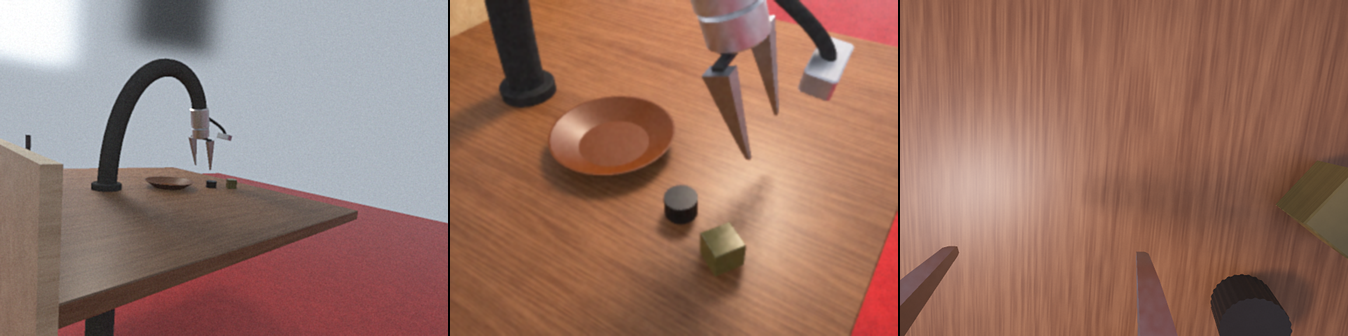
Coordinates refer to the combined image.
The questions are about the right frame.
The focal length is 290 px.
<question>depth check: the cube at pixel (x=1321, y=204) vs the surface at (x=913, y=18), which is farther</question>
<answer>The surface at (x=913, y=18), I'd say.</answer>
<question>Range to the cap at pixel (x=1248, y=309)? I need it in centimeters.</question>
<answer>Roughly 16.4 centimeters from the viewpoint.</answer>
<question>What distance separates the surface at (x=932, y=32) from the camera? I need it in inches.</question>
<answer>Depth: 7.3 inches.</answer>
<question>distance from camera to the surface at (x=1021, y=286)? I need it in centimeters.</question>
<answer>The camera is 20.7 centimeters from the surface at (x=1021, y=286).</answer>
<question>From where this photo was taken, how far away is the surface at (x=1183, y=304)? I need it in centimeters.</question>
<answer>Roughly 19.6 centimeters.</answer>
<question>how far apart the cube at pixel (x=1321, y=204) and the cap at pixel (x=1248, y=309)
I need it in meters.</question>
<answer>Roughly 0.071 meters in a straight line.</answer>
